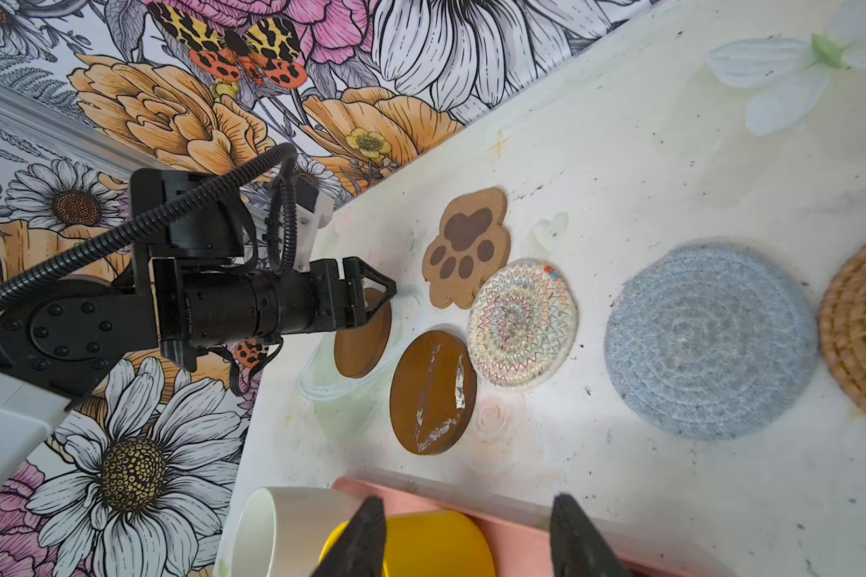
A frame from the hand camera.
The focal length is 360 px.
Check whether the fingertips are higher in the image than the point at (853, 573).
Yes

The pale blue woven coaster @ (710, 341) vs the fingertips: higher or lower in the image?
Higher

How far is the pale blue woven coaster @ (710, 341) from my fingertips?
Approx. 18 centimeters

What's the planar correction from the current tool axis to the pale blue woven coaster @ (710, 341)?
Right 14 centimeters / down 2 centimeters

